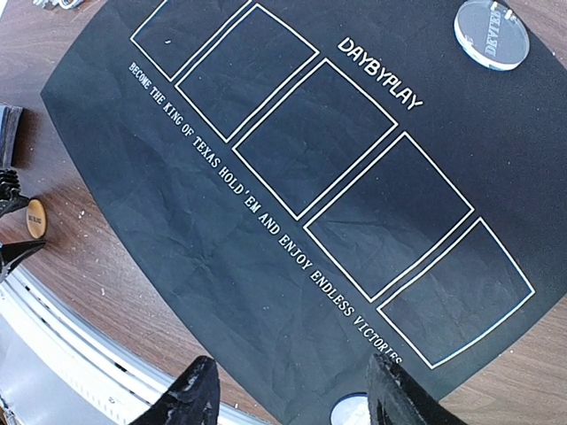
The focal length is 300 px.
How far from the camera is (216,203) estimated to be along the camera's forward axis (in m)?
0.219

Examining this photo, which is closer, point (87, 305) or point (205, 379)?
point (205, 379)

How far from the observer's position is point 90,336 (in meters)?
0.277

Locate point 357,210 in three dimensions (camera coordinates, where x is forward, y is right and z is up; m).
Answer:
(0.197, 0.047, 0.000)

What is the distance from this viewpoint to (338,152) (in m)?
0.198

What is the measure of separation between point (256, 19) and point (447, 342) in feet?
0.931

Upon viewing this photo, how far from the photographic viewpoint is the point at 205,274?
222 mm

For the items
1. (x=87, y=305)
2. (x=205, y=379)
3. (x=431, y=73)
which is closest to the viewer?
(x=205, y=379)

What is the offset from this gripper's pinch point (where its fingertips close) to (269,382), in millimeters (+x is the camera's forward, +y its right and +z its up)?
(124, -16, -83)

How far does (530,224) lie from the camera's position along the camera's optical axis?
0.534 ft

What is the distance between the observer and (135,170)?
22.9 centimetres

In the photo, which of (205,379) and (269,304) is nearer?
(205,379)

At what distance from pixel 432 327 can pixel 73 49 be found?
1.376 ft

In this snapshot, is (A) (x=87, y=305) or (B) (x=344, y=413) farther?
(A) (x=87, y=305)

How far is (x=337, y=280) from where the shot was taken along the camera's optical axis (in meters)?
0.203

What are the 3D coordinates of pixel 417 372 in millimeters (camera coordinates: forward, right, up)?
(192, 99, -123)

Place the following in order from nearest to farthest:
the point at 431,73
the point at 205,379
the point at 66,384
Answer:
the point at 205,379 → the point at 431,73 → the point at 66,384

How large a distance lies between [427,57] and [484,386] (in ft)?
0.871

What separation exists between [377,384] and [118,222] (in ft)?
0.764

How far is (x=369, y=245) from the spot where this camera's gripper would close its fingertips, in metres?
0.121

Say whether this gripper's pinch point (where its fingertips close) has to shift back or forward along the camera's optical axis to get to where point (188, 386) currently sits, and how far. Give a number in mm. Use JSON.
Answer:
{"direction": "back", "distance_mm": 20}

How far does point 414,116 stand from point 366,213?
0.074 metres

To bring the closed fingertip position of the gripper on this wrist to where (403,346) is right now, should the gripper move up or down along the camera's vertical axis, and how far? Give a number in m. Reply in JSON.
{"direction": "down", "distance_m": 0.044}

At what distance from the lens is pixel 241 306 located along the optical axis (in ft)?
0.716

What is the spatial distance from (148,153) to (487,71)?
269mm

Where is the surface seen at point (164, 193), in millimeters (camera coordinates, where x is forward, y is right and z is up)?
(226, -98, 14)

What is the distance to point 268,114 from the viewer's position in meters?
0.207
